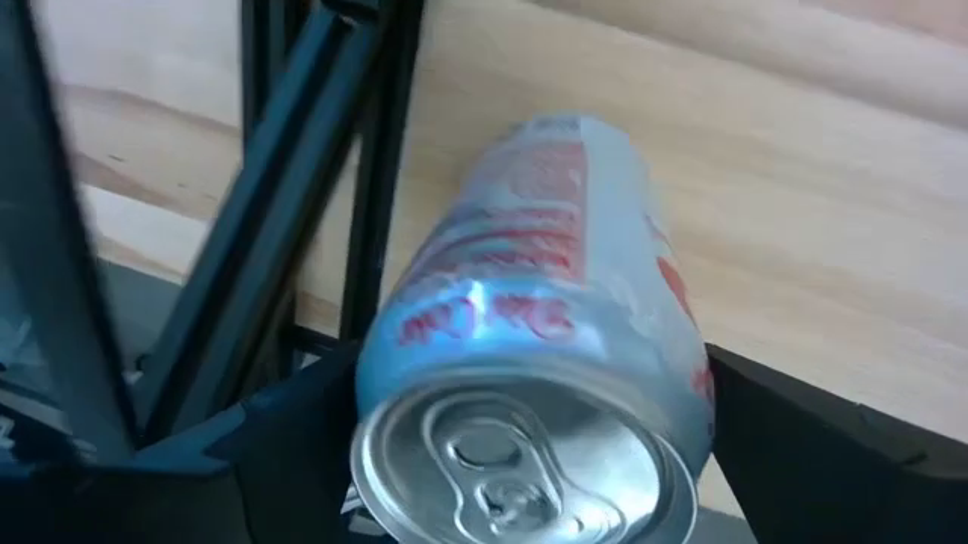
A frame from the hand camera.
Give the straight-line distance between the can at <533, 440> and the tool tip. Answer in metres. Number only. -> 0.029
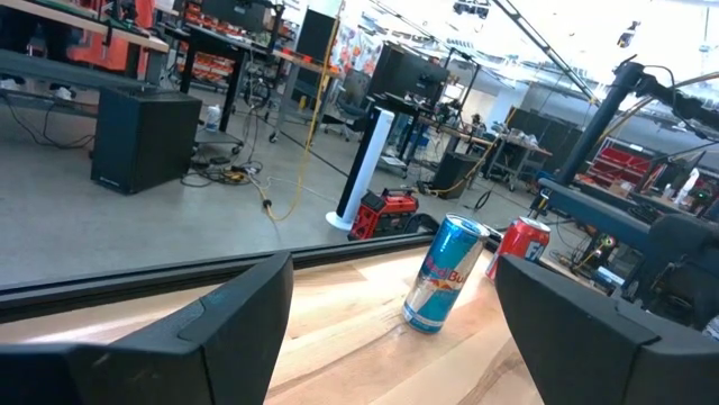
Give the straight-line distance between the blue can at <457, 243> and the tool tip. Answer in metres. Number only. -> 0.288
